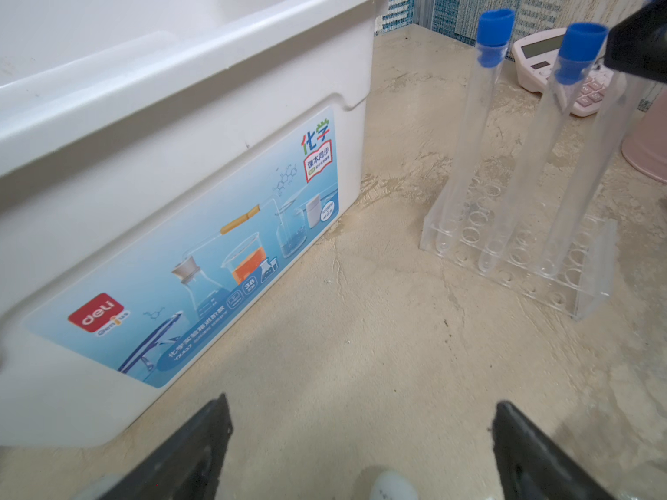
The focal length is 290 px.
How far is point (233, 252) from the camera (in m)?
0.181
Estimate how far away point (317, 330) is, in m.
0.224
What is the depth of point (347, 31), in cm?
16.8
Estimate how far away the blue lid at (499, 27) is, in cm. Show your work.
Real size ~ 1.6 cm
Endpoints: (478, 25), (512, 29)
Apparent size = sqrt((512 - 478)**2 + (29 - 25)**2) = 34 px
Depth = focal length * real size / apparent size = 290 * 1.6 / 34 = 13.6 cm
